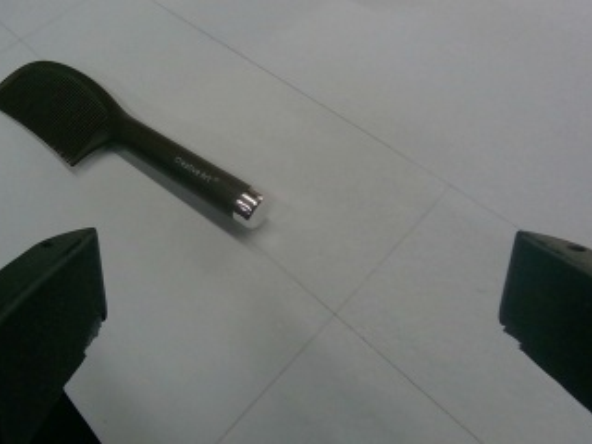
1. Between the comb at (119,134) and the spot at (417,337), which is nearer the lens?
the spot at (417,337)
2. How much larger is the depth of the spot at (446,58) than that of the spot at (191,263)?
about 5.9 centimeters
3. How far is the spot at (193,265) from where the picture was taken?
about 20.0 centimeters
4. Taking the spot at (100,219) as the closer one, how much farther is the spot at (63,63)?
about 4.8 centimeters
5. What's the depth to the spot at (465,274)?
about 19.5 centimeters
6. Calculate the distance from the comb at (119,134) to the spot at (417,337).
about 19.1 centimeters
